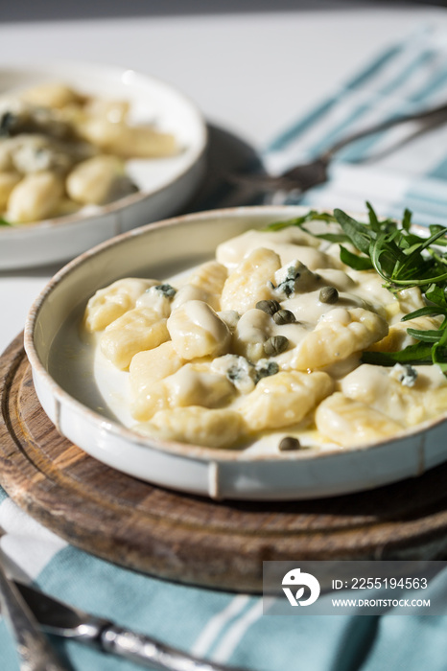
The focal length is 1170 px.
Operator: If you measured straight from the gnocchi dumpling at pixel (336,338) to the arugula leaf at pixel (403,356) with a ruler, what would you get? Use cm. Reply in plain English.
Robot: The segment joining the gnocchi dumpling at pixel (336,338) and the arugula leaf at pixel (403,356) has a length of 2.6 centimeters.
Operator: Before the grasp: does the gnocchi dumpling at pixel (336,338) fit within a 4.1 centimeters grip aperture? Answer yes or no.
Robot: yes
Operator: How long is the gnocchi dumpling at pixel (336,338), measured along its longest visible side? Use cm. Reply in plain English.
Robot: The overall length of the gnocchi dumpling at pixel (336,338) works out to 4.1 centimeters.
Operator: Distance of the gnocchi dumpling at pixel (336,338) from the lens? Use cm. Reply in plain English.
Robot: From the viewpoint of this photo, the gnocchi dumpling at pixel (336,338) is 42.4 centimeters away.
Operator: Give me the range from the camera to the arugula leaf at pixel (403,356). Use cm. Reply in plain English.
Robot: From the viewpoint of this photo, the arugula leaf at pixel (403,356) is 42.8 centimeters away.
